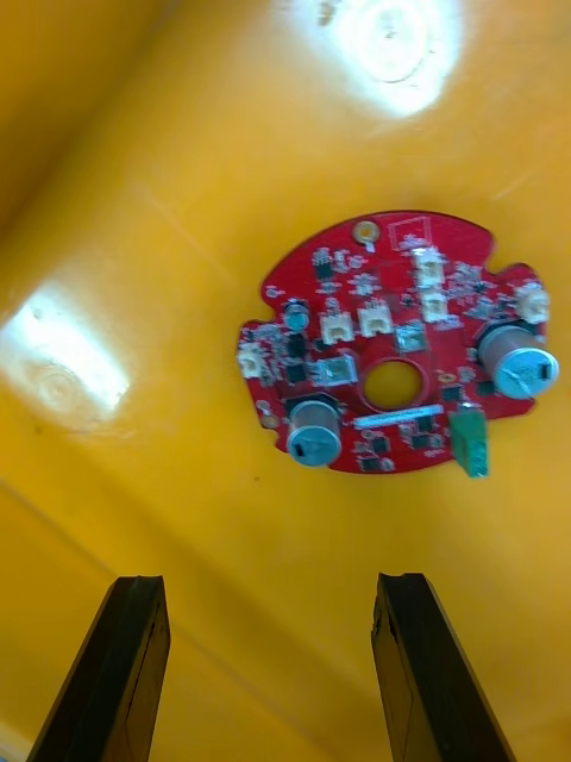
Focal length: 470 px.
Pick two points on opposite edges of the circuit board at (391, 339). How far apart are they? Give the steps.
Physical size ≈ 8.8 cm
Opposite edges: (382, 473), (400, 211)
Apparent size = √((400 − 382)² + (473 − 211)²) = 263 px
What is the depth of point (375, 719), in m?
0.218
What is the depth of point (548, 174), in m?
0.129
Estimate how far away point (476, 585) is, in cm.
18.3
